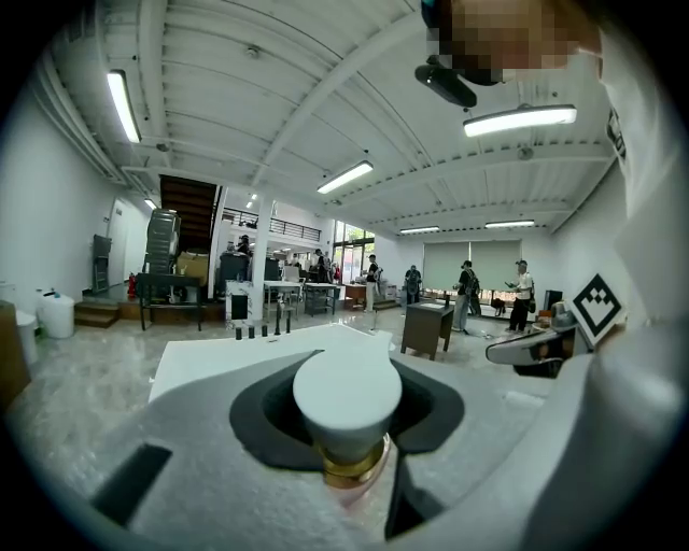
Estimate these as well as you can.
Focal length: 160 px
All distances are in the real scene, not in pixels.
the spot at pixel 388,138 distance from the spot at pixel 389,285	15 ft.
spatial distance the spot at pixel 220,159 to the spot at pixel 361,222	13 ft.
the spot at pixel 388,138 depth value	6 ft.
camera-to-spot at pixel 388,227 distance	17 ft.
the spot at pixel 305,175 camera distance	9 ft.
more distant of the spot at pixel 389,285 / the spot at pixel 243,171	The spot at pixel 389,285.
viewer distance to the spot at pixel 361,222	16 ft.
